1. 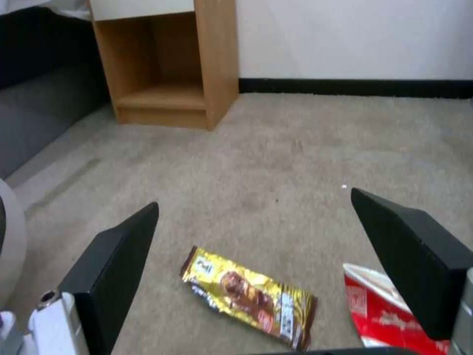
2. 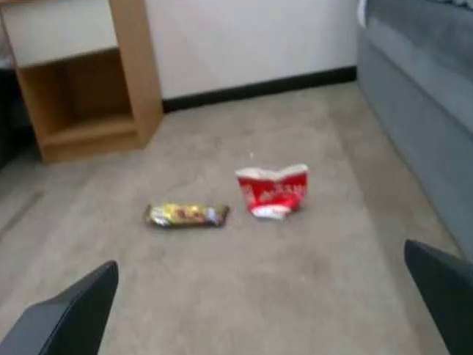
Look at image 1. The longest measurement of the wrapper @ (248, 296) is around 0.202 m.
